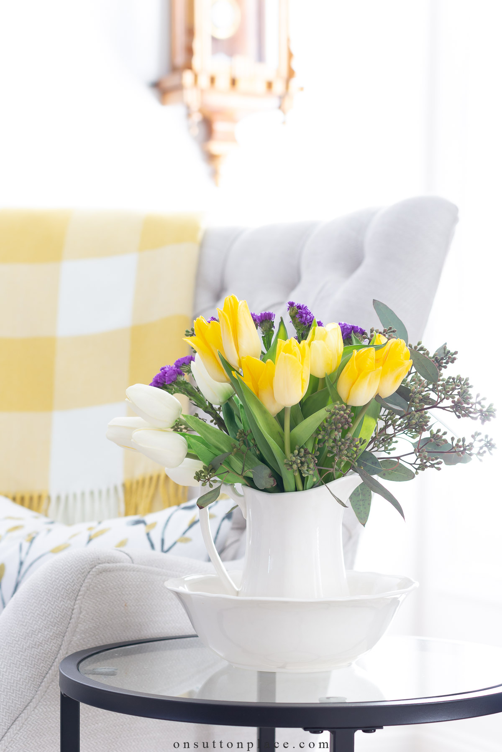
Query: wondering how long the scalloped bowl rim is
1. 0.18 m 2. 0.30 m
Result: 2
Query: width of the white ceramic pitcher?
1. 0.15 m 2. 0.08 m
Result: 1
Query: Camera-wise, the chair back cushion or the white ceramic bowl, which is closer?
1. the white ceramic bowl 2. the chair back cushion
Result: 1
